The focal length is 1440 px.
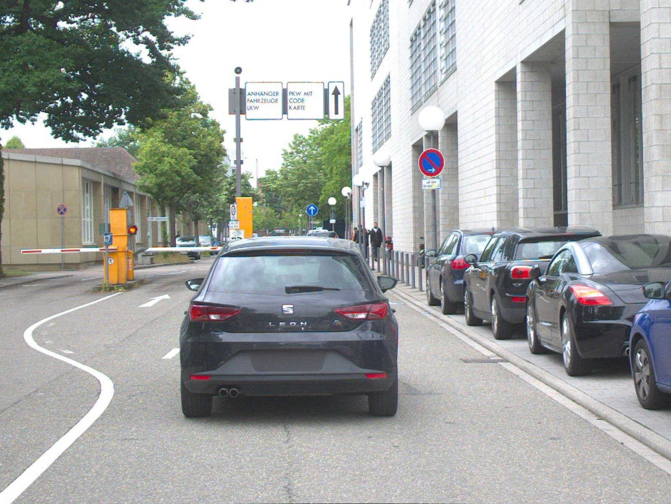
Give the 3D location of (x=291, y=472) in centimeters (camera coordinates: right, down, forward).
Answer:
(-28, 137, 905)

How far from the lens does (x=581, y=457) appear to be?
9.65m

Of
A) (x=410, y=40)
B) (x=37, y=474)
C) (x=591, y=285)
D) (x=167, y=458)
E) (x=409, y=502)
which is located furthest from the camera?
(x=410, y=40)

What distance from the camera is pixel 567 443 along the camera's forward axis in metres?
10.4

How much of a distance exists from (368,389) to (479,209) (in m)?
28.9

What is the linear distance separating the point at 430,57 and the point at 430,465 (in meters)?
44.9

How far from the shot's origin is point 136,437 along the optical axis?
34.7ft

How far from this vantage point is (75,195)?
219ft

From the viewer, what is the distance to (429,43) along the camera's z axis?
55038 millimetres

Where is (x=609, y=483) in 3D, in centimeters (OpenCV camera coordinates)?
(165, 138, 861)

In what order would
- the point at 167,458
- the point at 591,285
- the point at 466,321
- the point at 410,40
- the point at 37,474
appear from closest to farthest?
the point at 37,474, the point at 167,458, the point at 591,285, the point at 466,321, the point at 410,40

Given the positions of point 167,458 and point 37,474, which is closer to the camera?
point 37,474

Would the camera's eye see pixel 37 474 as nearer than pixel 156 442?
Yes

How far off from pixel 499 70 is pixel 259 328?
82.9 feet

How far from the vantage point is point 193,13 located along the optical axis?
43.9m

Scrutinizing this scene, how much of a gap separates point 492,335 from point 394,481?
11.3 meters

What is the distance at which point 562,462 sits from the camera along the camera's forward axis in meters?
9.48

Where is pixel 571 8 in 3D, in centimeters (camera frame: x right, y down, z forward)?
(419, -429, 2552)

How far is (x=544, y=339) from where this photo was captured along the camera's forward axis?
1696 cm

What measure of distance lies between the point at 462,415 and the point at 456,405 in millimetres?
570

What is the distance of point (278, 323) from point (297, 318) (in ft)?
0.50

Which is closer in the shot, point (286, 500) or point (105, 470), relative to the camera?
point (286, 500)

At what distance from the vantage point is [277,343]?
34.5ft
